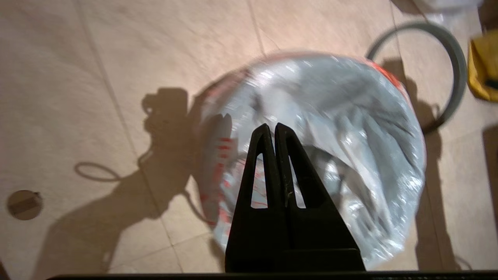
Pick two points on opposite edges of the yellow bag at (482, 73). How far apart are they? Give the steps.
Physical size ≈ 13.4 cm
Endpoints: (482, 36), (482, 98)
Apparent size = 98 - 36 = 62 px
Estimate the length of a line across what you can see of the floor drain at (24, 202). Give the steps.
Physical size ≈ 5.9 cm
Endpoints: (24, 190), (24, 219)
Apparent size = 219 - 190 = 29 px
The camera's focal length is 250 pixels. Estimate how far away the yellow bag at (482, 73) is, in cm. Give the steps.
Distance from the camera = focal length * physical size / apparent size = 250 * 13.4 / 62 = 54.0 cm
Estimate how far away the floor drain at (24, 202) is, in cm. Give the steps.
Distance from the camera = focal length * physical size / apparent size = 250 * 5.9 / 29 = 50.9 cm
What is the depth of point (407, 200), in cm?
28.0
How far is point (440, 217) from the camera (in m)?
0.61
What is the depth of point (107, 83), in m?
0.49
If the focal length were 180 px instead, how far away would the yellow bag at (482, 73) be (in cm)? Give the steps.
Distance from the camera = focal length * physical size / apparent size = 180 * 13.4 / 62 = 38.9 cm
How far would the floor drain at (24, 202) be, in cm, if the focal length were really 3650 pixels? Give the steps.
Distance from the camera = focal length * physical size / apparent size = 3650 * 5.9 / 29 = 742.6 cm
